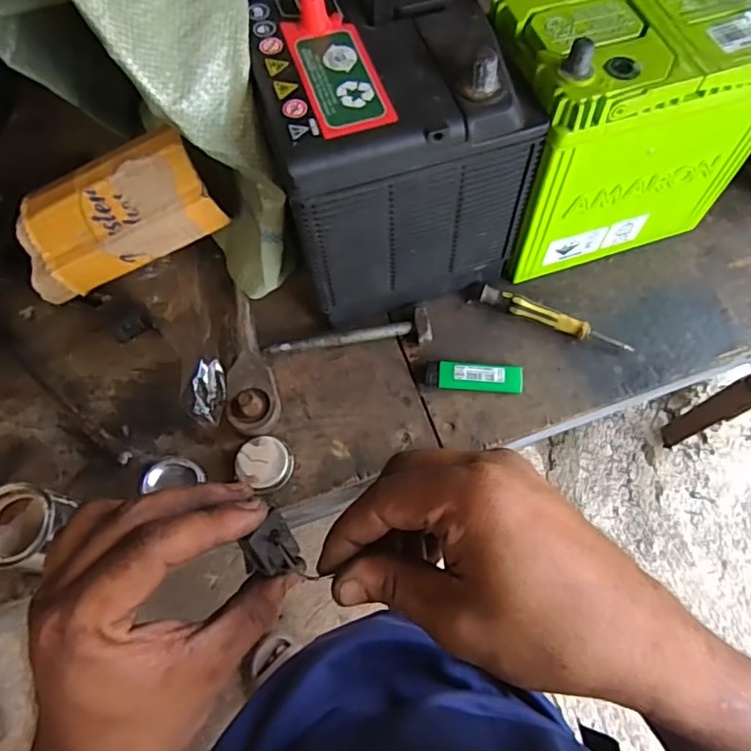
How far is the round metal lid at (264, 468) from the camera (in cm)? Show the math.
Opposite edges: (234, 464), (294, 464)
Physical size parallel to the image plane ≈ 4.7 cm
Size in the image = 294 − 234 = 60 px
Focal length ≈ 580 px
Depth = focal length × physical size / size in the image = 580 × 4.7 / 60 = 45.4 cm
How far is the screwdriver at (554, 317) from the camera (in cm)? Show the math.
Opposite edges: (479, 291), (634, 349)
Physical size parallel to the image plane ≈ 14.4 cm
Size in the image = √((634 − 479)² + (349 − 291)²) = 165 px
Depth = focal length × physical size / size in the image = 580 × 14.4 / 165 = 50.6 cm
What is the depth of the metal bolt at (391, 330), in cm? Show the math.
Opposite edges: (265, 352), (426, 308)
Physical size parallel to the image plane ≈ 14.3 cm
Size in the image = √((426 − 265)² + (352 − 308)²) = 167 px
Depth = focal length × physical size / size in the image = 580 × 14.3 / 167 = 49.7 cm
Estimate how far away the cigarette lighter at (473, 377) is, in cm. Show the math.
Opposite edges: (426, 374), (522, 381)
Physical size parallel to the image plane ≈ 8.1 cm
Size in the image = √((522 − 426)² + (381 − 374)²) = 96 px
Depth = focal length × physical size / size in the image = 580 × 8.1 / 96 = 48.9 cm
